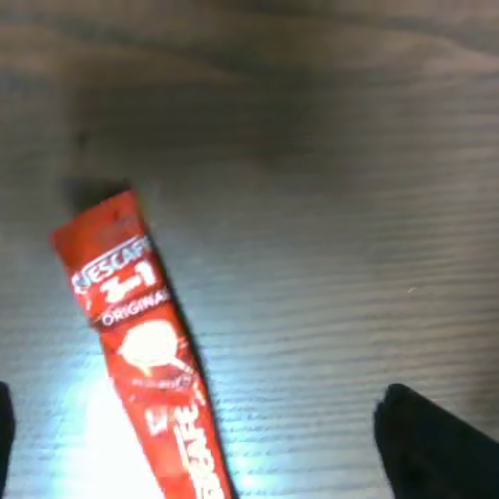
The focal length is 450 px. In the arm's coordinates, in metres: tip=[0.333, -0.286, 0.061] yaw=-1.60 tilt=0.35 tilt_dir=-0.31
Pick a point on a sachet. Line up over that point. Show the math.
Sachet: pixel (142, 334)
Spot straight below the gripper: (171, 325)
Error right in the image ≈ -0.010 m
Error up in the image ≈ -0.003 m
Image right, in the arm's axes = (cos(yaw), sin(yaw)) = (cos(-1.60), sin(-1.60)) = (-0.029, -1.000)
Image up, in the arm's axes = (-sin(yaw), cos(yaw)) = (1.000, -0.029)
Move = error right · image right + error up · image up = -0.010 · (-0.029, -1.000) + (-0.003) · (1.000, -0.029) = (-0.003, 0.010) m
New position = tip + move = (0.333, -0.286) + (-0.003, 0.010) = (0.330, -0.276) m
Distance to move = √((-0.003)² + 0.010²) = 0.010 m
Lined up before the move (within 0.02 m)? 0.010 < 0.02, so yes
